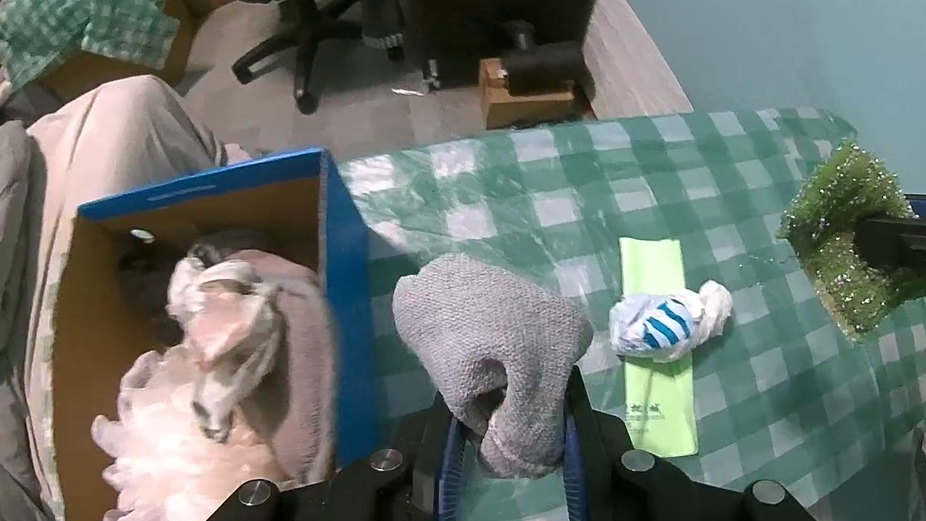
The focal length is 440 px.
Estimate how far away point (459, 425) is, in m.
0.09
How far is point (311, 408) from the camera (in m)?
0.16
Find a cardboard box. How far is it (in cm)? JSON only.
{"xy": [294, 197], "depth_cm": 25.0}
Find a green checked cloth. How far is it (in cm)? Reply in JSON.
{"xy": [797, 406], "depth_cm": 28.6}
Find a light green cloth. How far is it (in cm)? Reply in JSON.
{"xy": [658, 390], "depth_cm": 28.8}
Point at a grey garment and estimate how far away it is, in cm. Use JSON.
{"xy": [480, 325], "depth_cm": 8.5}
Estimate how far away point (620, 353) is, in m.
0.28
